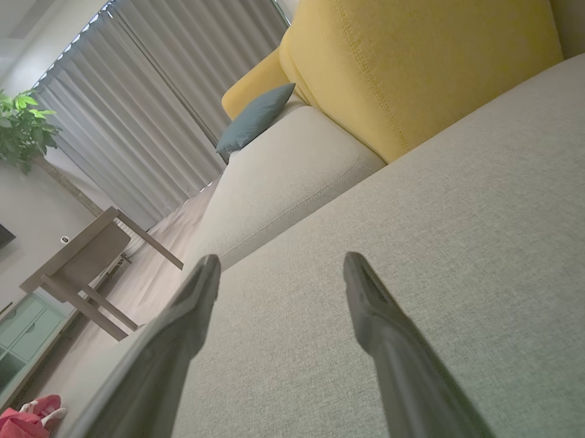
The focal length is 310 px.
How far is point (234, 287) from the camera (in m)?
0.43
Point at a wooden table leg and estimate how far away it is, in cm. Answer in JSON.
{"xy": [65, 293], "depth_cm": 105.9}
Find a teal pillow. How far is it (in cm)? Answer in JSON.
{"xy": [250, 122], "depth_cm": 167.6}
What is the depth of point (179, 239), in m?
2.72
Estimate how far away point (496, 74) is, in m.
0.47
